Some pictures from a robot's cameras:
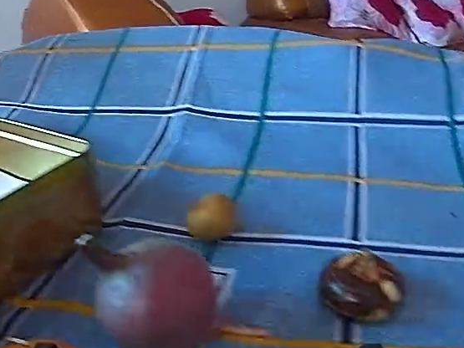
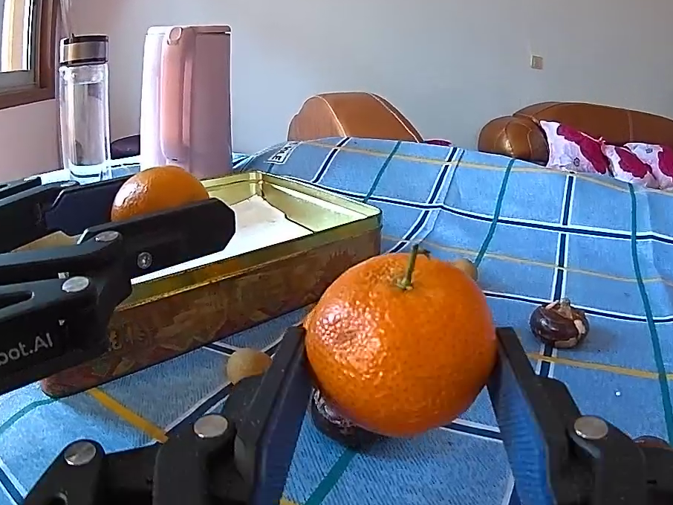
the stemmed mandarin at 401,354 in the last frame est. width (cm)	4
